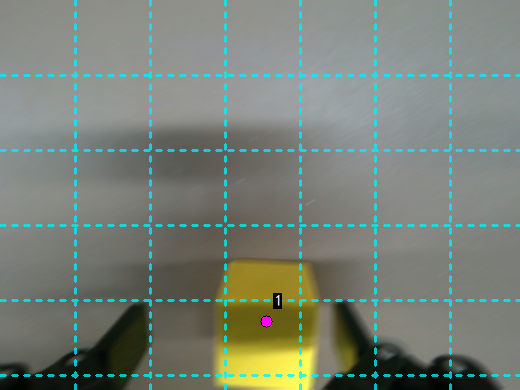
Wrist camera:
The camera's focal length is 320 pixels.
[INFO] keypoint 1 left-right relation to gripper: Right
